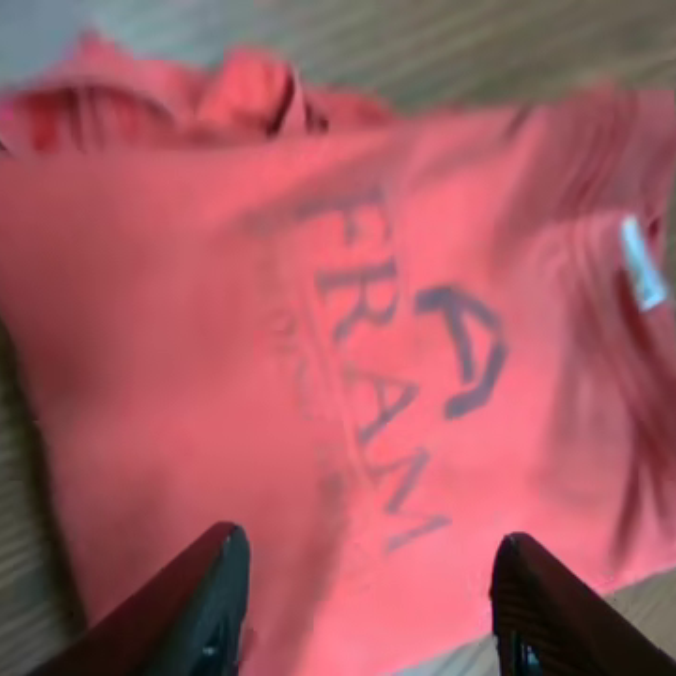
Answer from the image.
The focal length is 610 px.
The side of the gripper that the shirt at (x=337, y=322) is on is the left.
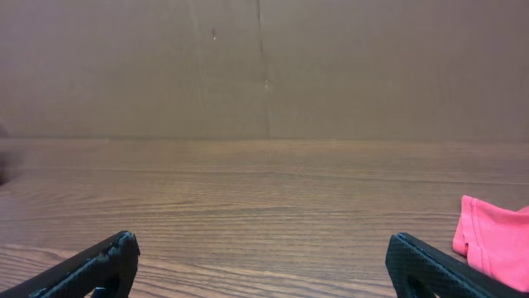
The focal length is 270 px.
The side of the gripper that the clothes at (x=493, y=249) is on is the right.
